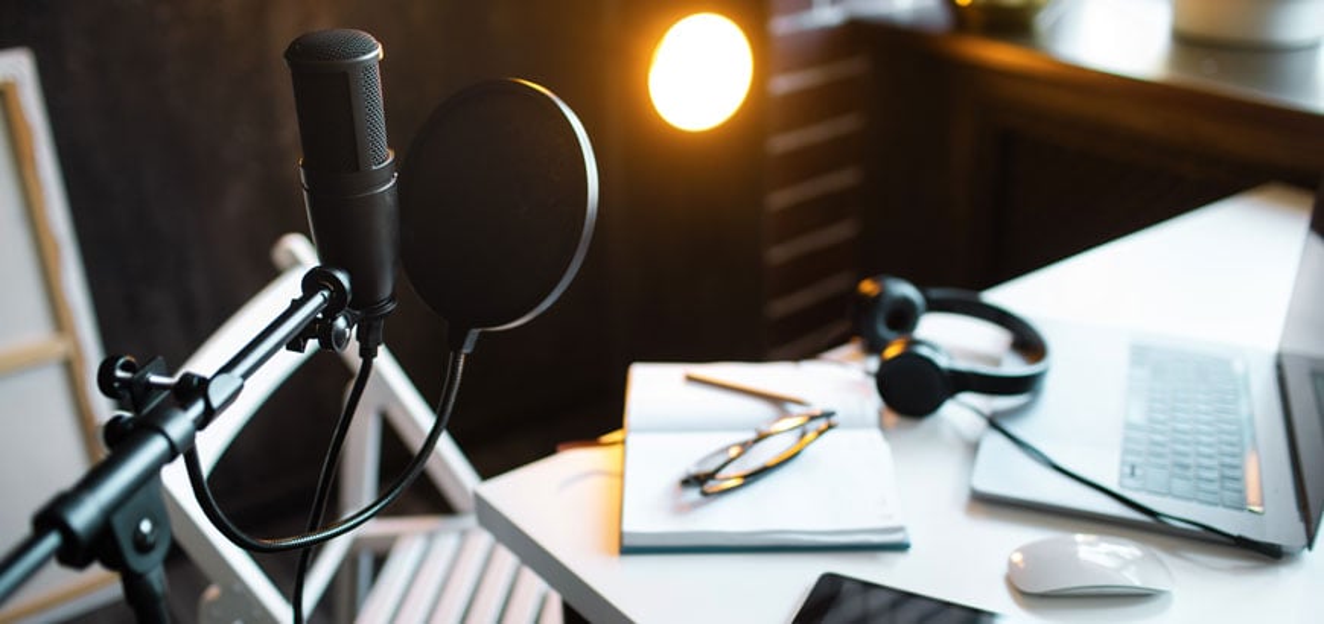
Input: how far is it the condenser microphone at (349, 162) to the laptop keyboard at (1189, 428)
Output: 72.6cm.
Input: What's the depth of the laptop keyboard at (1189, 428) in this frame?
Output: 142.0cm.
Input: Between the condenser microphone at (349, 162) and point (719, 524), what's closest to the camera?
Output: The condenser microphone at (349, 162).
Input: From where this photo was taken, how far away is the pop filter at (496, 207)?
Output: 112.2cm.
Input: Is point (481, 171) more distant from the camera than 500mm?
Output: Yes.
